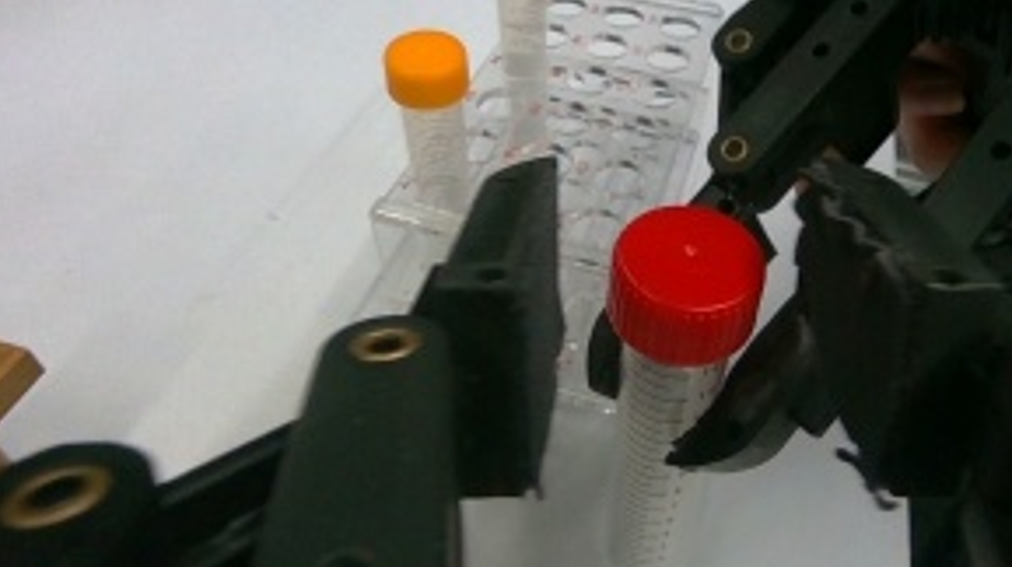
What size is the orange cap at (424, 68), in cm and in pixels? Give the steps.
Real size ≈ 2.0 cm
Edges: (386, 68), (467, 68)
Size in the image = 467 - 386 = 81 px
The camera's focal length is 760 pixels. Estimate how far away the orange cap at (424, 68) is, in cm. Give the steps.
Distance from the camera = focal length · real size / size in the image = 760 · 2.0 / 81 = 18.8 cm
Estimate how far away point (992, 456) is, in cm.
6.9
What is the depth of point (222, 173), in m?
0.331
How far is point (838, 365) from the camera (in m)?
0.085
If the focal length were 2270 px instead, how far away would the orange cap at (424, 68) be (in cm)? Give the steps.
Distance from the camera = focal length · real size / size in the image = 2270 · 2.0 / 81 = 56.0 cm
